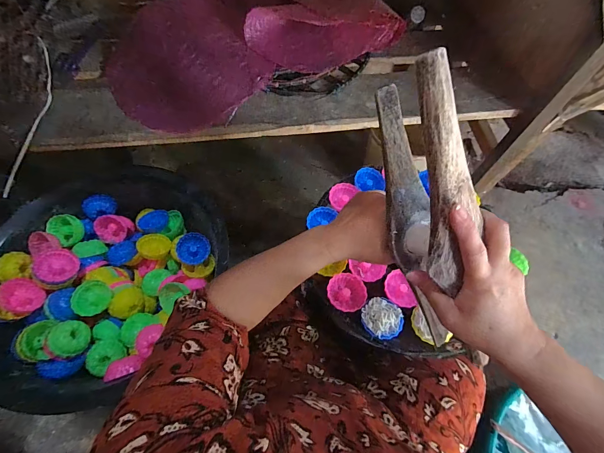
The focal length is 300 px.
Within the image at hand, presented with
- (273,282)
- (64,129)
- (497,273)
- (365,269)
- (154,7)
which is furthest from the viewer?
(154,7)

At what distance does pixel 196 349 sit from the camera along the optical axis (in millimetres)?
284

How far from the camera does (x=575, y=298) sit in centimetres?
88.6

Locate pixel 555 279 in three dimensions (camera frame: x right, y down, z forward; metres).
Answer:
(0.758, 0.160, 0.896)

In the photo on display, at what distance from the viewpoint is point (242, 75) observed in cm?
55.7

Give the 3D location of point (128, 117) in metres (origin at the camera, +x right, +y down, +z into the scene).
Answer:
(-0.316, -0.198, 0.544)

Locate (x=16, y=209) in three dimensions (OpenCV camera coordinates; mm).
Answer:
(-527, -31, 552)

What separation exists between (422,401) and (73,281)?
2.181 ft

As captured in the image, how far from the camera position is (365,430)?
0.318 m

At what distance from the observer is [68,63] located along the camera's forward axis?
2.052 feet

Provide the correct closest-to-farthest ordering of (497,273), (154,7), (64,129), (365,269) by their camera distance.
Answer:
(497,273) < (365,269) < (64,129) < (154,7)

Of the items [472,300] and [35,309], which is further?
[35,309]

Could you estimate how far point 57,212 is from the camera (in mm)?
608

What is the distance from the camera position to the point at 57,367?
480 mm

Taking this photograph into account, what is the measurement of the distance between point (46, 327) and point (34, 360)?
51 mm

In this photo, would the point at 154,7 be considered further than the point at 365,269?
Yes

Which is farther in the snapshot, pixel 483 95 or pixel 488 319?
pixel 483 95

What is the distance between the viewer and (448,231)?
0.807ft

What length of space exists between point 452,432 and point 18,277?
80.3 cm

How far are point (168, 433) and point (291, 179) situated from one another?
90.3cm

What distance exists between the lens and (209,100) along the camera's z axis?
55.2 centimetres

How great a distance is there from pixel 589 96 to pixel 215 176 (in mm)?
923

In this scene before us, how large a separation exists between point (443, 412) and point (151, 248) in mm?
617
